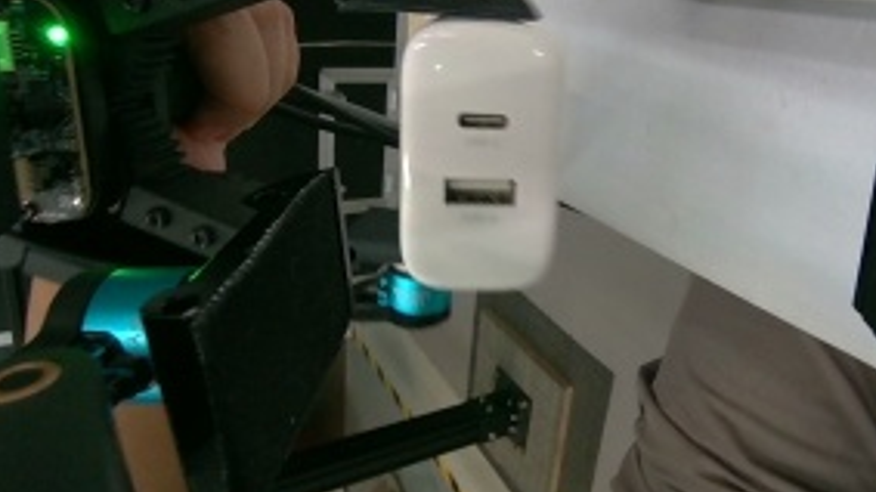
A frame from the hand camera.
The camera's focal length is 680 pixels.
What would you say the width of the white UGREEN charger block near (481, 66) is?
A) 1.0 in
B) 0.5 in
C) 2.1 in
A

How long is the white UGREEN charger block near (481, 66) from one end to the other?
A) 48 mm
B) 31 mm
A

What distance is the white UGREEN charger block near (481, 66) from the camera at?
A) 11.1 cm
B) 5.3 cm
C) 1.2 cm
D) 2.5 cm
A

